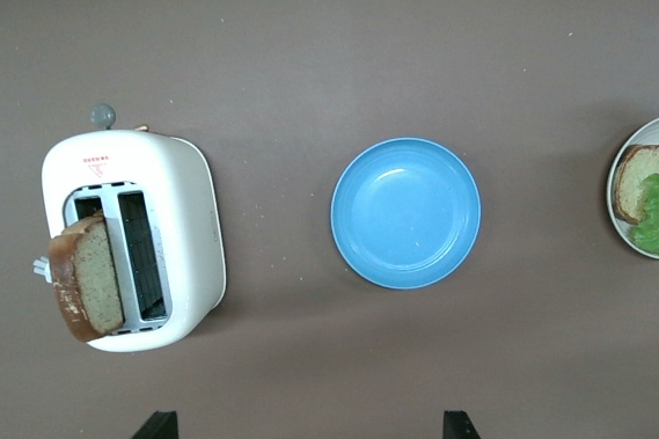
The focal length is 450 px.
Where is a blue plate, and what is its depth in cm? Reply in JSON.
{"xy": [404, 202], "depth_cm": 60.4}
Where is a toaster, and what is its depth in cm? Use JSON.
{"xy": [149, 182], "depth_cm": 43.3}
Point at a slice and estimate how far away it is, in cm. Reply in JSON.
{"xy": [80, 257], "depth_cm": 38.5}
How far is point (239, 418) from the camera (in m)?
0.646
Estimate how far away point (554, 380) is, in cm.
66.3
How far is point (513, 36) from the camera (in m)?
0.586
